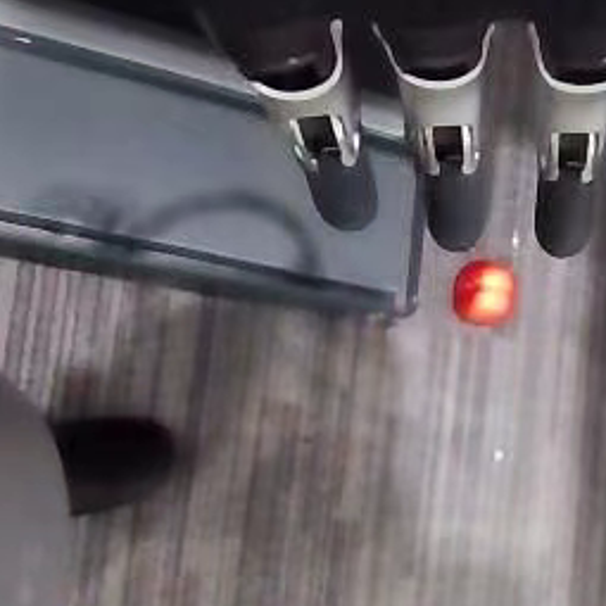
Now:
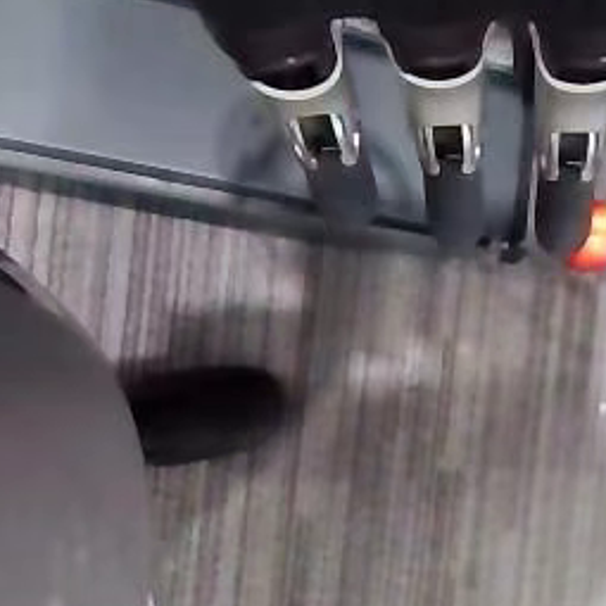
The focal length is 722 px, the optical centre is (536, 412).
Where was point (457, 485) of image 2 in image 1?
[353, 536]
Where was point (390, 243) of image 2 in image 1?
[285, 296]
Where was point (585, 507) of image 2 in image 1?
[482, 554]
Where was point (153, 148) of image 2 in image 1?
[41, 200]
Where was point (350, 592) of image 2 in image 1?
out of view
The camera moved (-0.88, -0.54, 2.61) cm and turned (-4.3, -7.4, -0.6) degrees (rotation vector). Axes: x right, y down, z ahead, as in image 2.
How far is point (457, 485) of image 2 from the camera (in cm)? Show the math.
In image 1: (353, 536)
Lens distortion: small
Without the rotation = (353, 536) rotated by (4.3, 7.4, 0.6) degrees = (450, 477)
Parallax in y = 477 − 485 = -8 px, too small to triangulate
Depth ≈ 63.6 cm
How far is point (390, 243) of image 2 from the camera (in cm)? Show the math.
In image 1: (285, 296)
Lens distortion: small
Without the rotation = (285, 296) rotated by (4.3, 7.4, 0.6) degrees = (384, 243)
Parallax in x = 384 − 390 = -6 px, too small to triangulate
Depth ≈ 60.0 cm
